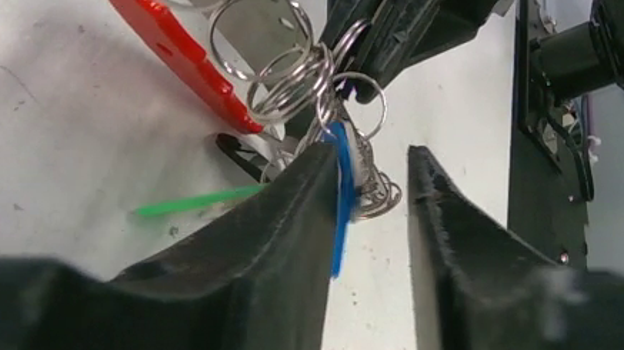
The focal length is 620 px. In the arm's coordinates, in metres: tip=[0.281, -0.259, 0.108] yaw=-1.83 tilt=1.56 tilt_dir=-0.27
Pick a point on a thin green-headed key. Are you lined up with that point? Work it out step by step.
Thin green-headed key: at (196, 200)
Spot straight below the gripper: (132, 251)
Offset right in the picture: about 0.018 m
Offset up in the picture: about 0.025 m
Picture right, in the arm's axes = (cos(yaw), sin(yaw)) = (cos(-1.83), sin(-1.83)) = (-0.256, -0.967)
Picture up, in the arm's axes = (-sin(yaw), cos(yaw)) = (0.967, -0.256)
Move = offset right * picture right + offset up * picture up = 0.018 * (-0.256, -0.967) + 0.025 * (0.967, -0.256) = (0.020, -0.024) m
Goal = tip + move = (0.281, -0.259) + (0.020, -0.024) = (0.301, -0.283) m
Distance to move = sqrt(0.020^2 + (-0.024)^2) = 0.031 m
Lined up (within 0.02 m)? 0.031 >= 0.02, so no
